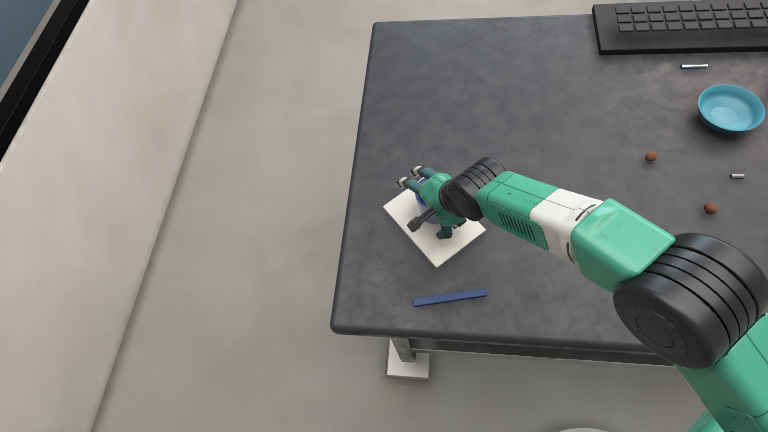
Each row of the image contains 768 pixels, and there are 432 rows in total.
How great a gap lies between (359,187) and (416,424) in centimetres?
86.5

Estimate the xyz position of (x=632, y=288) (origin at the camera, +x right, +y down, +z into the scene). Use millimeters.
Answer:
(231, 68, 429)

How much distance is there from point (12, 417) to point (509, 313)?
1391 mm

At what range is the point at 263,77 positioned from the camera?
224.4 cm

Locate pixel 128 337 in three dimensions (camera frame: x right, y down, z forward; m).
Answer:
(-0.950, 0.452, 1.712)

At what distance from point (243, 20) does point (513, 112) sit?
192.1cm

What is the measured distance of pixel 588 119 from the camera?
1.028 meters

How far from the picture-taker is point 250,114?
2.145 m

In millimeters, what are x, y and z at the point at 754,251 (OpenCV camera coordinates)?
(686, 66, 853)

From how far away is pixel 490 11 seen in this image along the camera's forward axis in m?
2.266

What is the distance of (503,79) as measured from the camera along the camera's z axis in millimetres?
1110

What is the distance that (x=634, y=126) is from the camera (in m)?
1.006

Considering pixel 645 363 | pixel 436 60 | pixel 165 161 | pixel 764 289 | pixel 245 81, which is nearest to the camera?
pixel 764 289

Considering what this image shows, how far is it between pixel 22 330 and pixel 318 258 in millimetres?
915

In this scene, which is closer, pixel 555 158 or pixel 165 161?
pixel 555 158

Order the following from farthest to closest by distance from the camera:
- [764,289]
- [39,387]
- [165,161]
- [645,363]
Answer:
[165,161] > [39,387] > [645,363] > [764,289]

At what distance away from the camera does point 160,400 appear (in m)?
1.592

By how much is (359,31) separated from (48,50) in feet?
4.450

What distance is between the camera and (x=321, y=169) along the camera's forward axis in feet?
6.413

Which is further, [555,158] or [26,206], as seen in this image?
[26,206]

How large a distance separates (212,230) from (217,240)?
0.055 meters

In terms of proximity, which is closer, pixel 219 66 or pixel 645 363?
pixel 645 363

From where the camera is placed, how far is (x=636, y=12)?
3.572 ft
